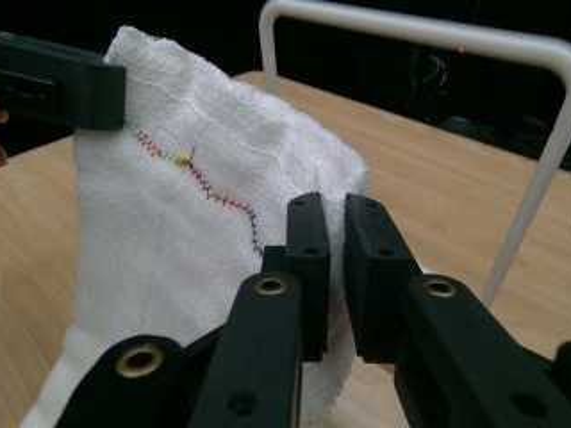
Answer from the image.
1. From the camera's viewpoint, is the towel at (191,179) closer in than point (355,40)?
Yes
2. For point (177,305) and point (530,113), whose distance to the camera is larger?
Point (530,113)
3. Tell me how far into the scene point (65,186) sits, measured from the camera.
16.5 inches
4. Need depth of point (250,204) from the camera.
5.0 inches
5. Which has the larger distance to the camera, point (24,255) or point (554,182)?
Point (554,182)
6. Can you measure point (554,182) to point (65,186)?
20.3 inches
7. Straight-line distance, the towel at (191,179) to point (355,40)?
59.0 inches
